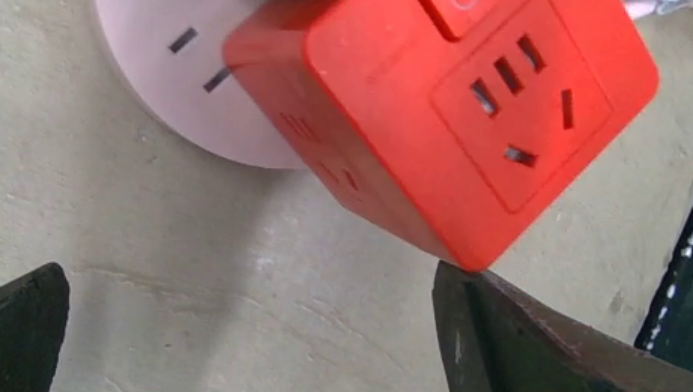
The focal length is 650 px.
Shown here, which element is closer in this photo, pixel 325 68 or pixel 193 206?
pixel 325 68

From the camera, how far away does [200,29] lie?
0.154 metres

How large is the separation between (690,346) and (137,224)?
0.234 m

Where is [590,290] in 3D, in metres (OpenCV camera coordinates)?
(0.094, 0.036, 0.261)

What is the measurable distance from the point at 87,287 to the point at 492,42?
0.436 feet

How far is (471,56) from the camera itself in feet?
0.382

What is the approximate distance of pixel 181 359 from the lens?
200mm

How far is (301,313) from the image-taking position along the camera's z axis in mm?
213

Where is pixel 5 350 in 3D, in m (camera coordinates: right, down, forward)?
(-0.061, 0.028, 0.112)

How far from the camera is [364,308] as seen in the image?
222 mm

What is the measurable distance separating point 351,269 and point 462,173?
0.335 feet

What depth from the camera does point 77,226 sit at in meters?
0.179

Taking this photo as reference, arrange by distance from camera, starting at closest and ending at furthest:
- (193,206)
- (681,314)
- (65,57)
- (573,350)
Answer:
(573,350) < (65,57) < (193,206) < (681,314)

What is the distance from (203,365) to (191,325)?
1.4cm

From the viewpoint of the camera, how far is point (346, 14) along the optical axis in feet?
0.348

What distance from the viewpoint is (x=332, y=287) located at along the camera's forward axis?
0.216 m

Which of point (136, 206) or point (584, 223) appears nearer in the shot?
point (136, 206)

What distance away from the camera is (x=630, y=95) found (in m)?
0.133

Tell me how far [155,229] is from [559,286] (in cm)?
15.4

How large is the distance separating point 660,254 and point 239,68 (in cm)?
20.4

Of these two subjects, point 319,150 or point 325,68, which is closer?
point 325,68

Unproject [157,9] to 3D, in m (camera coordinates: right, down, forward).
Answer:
(-0.045, -0.044, 0.149)

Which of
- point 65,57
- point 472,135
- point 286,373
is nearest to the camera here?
point 472,135
